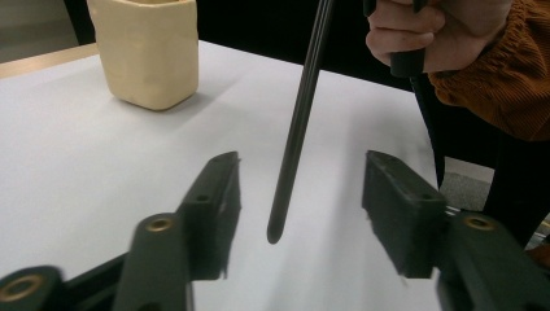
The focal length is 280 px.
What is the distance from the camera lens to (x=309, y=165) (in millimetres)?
273

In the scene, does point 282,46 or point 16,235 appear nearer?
point 16,235

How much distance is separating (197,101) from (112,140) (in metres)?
0.115

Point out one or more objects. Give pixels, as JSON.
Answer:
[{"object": "black stick", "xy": [298, 122]}]

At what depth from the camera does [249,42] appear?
2.645ft

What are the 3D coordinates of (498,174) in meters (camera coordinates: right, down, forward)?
(0.316, 0.027, 0.392)

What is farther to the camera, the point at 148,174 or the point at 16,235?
the point at 148,174

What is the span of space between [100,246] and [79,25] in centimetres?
129.9

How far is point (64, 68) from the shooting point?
0.373m

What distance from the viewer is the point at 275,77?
44.8cm

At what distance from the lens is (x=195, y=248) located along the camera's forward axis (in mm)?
72

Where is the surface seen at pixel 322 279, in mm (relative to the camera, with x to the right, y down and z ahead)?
(31, 79, 178)

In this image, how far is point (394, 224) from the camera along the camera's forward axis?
8.1 cm

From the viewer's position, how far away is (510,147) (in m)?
0.367

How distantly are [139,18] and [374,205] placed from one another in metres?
0.261

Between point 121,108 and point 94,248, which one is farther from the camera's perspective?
point 121,108

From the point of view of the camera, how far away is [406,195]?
0.245 feet

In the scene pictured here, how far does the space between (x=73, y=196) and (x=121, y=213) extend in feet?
0.134
